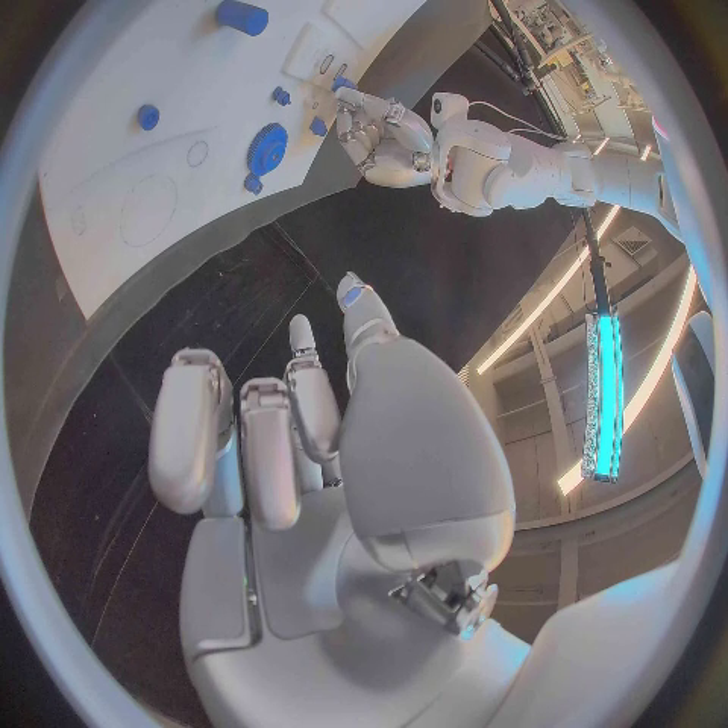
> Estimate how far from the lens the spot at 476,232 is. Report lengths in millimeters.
It's 911 mm away.
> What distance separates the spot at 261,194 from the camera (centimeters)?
Depth: 27.2 cm.
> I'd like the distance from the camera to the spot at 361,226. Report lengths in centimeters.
93.9 cm.
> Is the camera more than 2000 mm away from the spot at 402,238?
no
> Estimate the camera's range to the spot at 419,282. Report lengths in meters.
It's roughly 1.058 m from the lens.
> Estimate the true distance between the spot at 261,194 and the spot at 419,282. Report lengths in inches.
About 37.0 in apart.
